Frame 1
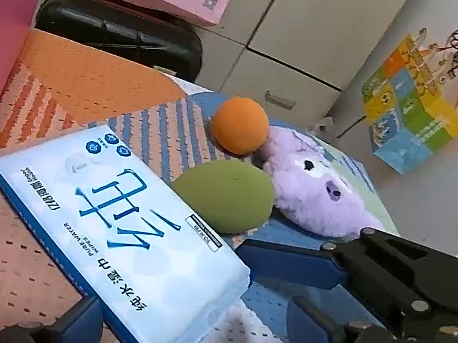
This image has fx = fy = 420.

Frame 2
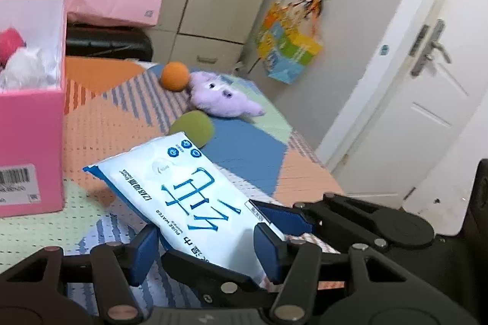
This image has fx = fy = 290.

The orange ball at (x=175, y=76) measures 41mm across.
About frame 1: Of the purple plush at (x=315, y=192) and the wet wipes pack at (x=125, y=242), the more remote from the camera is the purple plush.
